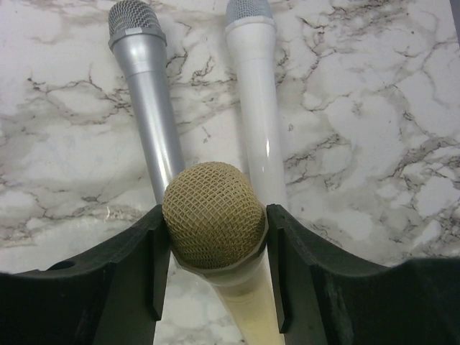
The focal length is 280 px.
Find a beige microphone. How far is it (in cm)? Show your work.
Pixel: (213, 211)
Opposite edges: (179, 263), (263, 250)
Size in pixels = sqrt((263 - 179)^2 + (263 - 250)^2) = 85 px
Actual size ≈ 3.8 cm
Distance = focal length * actual size / size in pixels = 280 * 3.8 / 85 = 12.5 cm
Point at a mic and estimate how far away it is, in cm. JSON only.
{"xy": [138, 39], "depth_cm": 22.9}
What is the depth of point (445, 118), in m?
0.32
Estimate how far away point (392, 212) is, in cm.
30.2
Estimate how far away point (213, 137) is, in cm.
27.9
